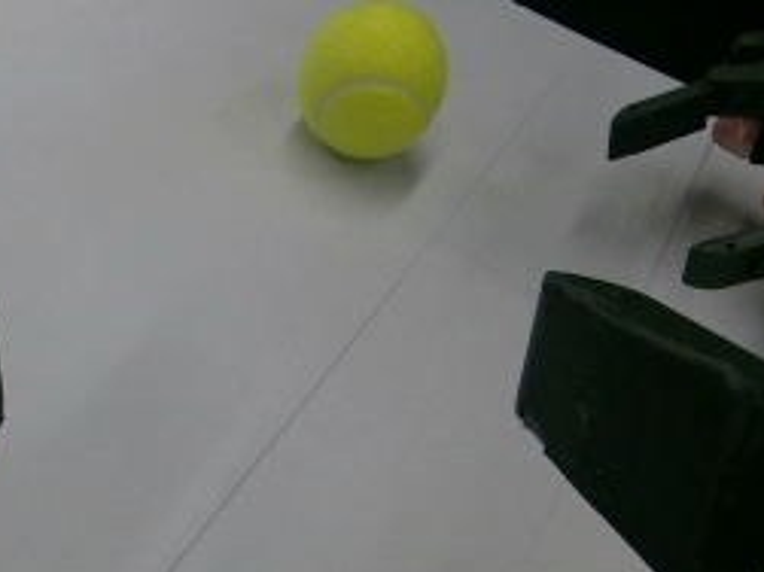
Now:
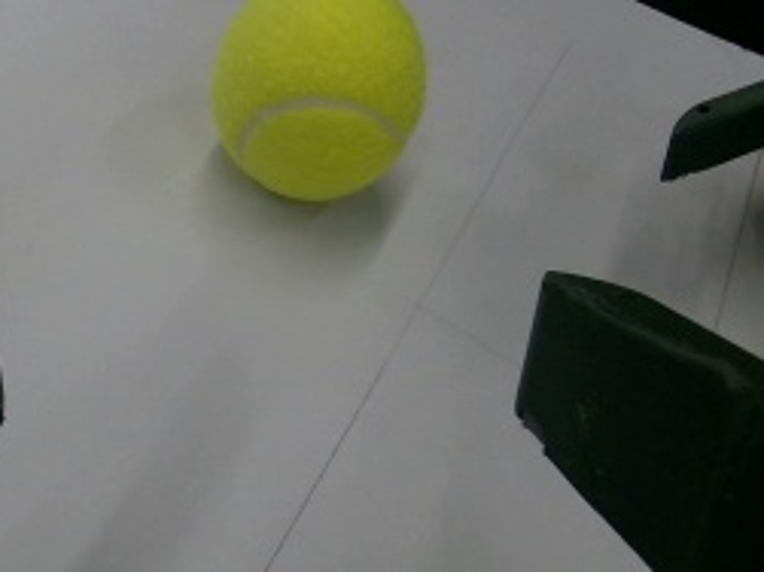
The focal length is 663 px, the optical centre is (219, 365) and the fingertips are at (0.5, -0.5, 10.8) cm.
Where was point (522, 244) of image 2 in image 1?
[513, 207]
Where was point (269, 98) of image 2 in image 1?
[341, 79]
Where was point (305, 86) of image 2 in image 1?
[366, 71]
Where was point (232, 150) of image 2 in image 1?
[310, 119]
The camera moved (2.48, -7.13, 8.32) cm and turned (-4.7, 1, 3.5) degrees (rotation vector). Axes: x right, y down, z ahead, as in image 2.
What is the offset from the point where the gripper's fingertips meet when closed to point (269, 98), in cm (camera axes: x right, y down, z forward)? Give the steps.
Match in image 1: (341, 79)
Lens distortion: small
With the camera's turn undone = (341, 79) rotated by (4.7, -1, -3.5) degrees = (314, 6)
Shift in y = 6 - 98 = -92 px
Pixels from centre = 6 - 365 = -359 px
Depth = (focal length · move down - pixels from centre · move ahead) / shift = (663 · (-7.13) - (-359) · 8.32) / (-92) = (-4727.19 - (-2986.88)) / (-92) = -1740.31 / (-92) = 18.9 cm
Right of the camera = (x - centre x) · depth / focal length = (269 - 219) · 18.9 / 663 = 1.4 cm
Down from the camera = (y - centre y) · depth / focal length = (98 - 365) · 18.9 / 663 = -7.6 cm
Offset = (right, down, depth) - fingertips = (1.4, -7.6, 18.9) - (0.5, -0.5, 10.8) = (0.9, -7.1, 8.1) cm
Is that point where the fingertips would close? no
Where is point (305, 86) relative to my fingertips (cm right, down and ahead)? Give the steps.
Match in image 1: (366, 71)
Lens distortion: small
With the camera's turn undone = (366, 71) rotated by (4.7, -1, -3.5) degrees = (339, -4)
Shift in y = -4 - 86 = -90 px
Pixels from centre = -4 - 365 = -369 px
Depth = (focal length · move down - pixels from centre · move ahead) / shift = (663 · (-7.13) - (-369) · 8.32) / (-90) = (-4727.19 - (-3070.08)) / (-90) = -1657.11 / (-90) = 18.4 cm
Right of the camera = (x - centre x) · depth / focal length = (305 - 219) · 18.4 / 663 = 2.4 cm
Down from the camera = (y - centre y) · depth / focal length = (86 - 365) · 18.4 / 663 = -7.7 cm
Offset = (right, down, depth) - fingertips = (2.4, -7.7, 18.4) - (0.5, -0.5, 10.8) = (1.9, -7.2, 7.6) cm
Is that point where the fingertips would close? no
